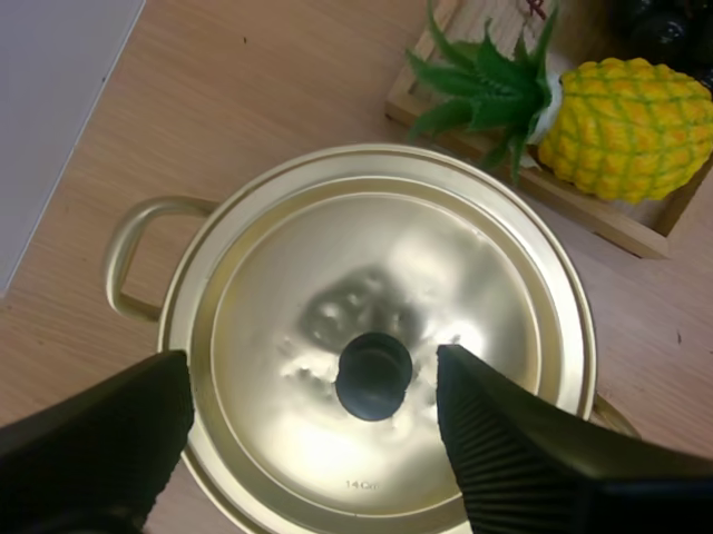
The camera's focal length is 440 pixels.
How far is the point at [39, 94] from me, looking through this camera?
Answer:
Roughly 24.0 centimeters.
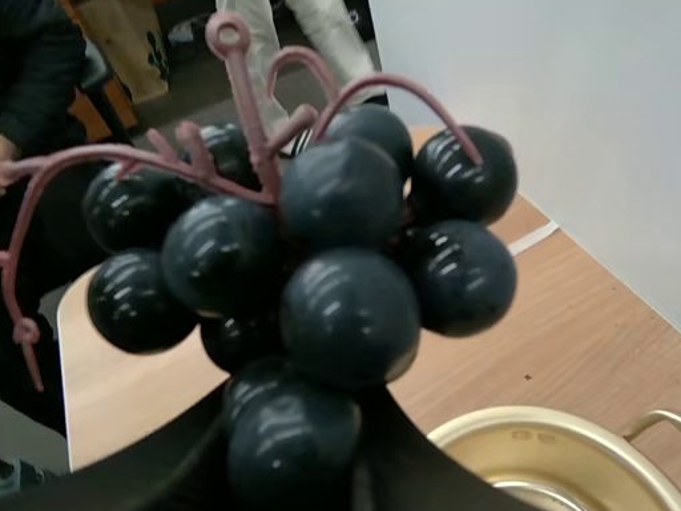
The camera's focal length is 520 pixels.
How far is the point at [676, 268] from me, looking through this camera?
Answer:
Roughly 34.9 centimeters.
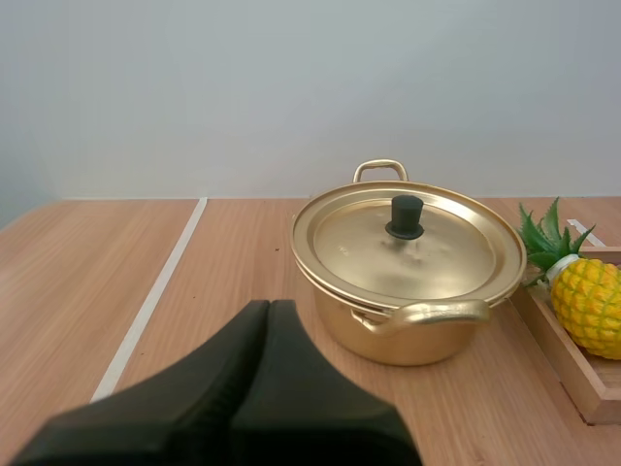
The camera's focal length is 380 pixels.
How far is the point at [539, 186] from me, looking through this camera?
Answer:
Roughly 48.7 centimeters.
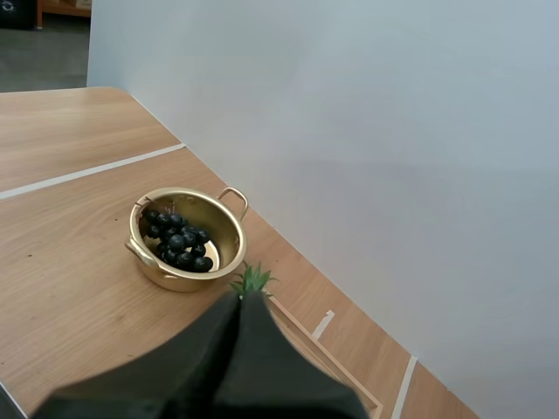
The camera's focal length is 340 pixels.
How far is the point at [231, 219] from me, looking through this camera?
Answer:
Roughly 52.9 centimeters.
